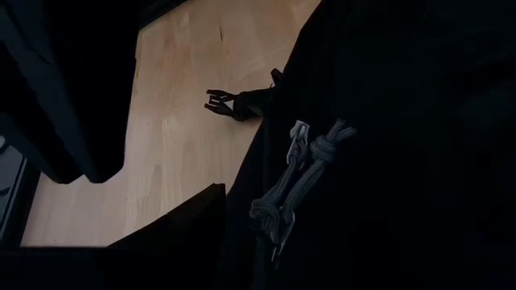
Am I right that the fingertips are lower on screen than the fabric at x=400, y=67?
yes
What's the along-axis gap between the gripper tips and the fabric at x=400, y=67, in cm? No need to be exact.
8 centimetres
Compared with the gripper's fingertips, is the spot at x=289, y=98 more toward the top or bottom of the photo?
top
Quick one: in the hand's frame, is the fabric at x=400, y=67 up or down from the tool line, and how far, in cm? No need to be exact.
up by 5 centimetres
